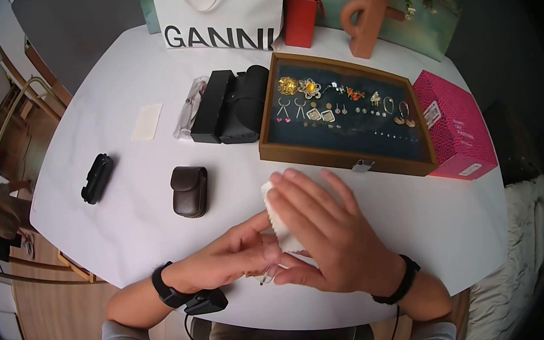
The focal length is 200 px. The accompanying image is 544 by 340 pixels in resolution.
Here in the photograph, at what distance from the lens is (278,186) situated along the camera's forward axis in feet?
0.68

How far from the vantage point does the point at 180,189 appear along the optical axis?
28.1cm

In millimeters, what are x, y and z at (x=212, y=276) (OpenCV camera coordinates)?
(-57, 106, 173)

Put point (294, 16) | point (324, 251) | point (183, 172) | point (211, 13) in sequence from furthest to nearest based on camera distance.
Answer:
point (294, 16) > point (211, 13) > point (183, 172) > point (324, 251)

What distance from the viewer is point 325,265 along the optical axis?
0.17 m

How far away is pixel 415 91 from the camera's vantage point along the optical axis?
371mm

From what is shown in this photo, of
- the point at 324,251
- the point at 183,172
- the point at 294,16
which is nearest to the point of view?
the point at 324,251

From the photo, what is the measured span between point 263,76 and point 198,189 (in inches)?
9.89

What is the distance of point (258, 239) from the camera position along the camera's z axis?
21.9 cm

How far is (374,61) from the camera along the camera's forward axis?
1.577ft

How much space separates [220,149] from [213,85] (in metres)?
0.14

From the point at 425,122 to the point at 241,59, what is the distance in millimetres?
467

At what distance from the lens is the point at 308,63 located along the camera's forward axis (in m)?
0.48

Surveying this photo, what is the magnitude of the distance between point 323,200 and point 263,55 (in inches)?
16.69

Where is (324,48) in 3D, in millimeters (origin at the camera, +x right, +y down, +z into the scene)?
(155, -336, 477)

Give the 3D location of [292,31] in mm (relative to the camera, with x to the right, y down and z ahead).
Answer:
(63, -367, 445)

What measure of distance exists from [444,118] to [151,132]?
60.7 cm

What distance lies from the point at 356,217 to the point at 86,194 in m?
0.49

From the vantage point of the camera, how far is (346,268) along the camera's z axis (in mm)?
171

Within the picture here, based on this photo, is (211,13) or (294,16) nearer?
(211,13)

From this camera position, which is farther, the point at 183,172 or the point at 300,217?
the point at 183,172

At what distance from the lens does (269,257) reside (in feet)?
0.54
